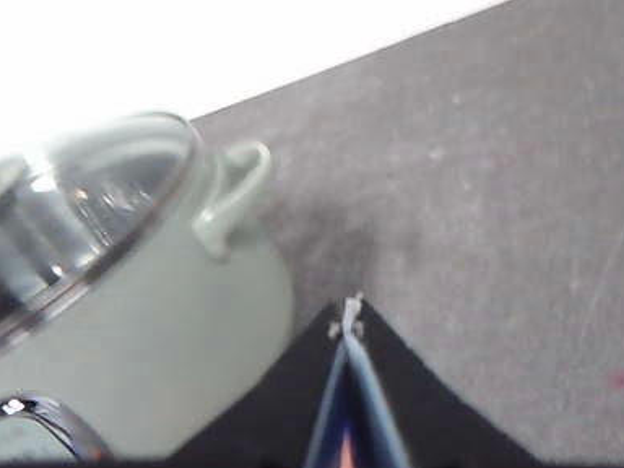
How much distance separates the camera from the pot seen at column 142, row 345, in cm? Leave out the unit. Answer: 33.5
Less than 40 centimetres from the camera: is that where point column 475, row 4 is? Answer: Nope.
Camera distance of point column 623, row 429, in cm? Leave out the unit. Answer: 30.6
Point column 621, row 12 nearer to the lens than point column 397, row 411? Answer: Nope.
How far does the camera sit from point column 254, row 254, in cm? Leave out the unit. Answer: 39.6
